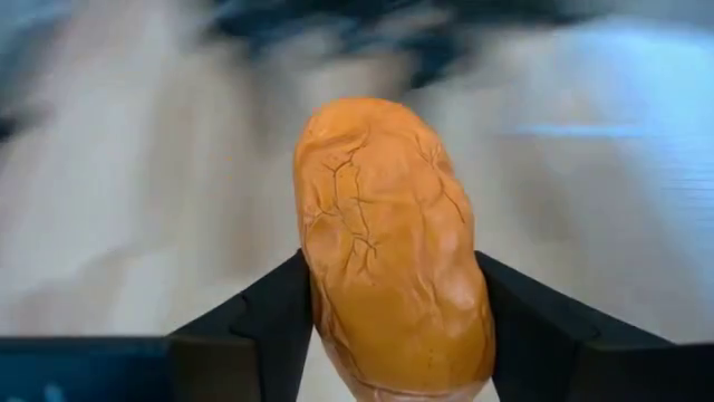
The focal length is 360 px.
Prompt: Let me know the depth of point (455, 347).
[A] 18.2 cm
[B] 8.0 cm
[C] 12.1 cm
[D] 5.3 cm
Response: [B]

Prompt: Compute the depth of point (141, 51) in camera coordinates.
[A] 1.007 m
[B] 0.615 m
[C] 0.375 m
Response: [C]

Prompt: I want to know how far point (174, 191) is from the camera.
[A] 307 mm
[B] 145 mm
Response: [A]

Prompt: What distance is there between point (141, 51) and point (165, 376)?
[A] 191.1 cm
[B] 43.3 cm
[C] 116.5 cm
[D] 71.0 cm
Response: [B]

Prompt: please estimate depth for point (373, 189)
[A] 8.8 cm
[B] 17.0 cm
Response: [A]

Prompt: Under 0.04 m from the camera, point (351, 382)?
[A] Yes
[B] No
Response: [B]

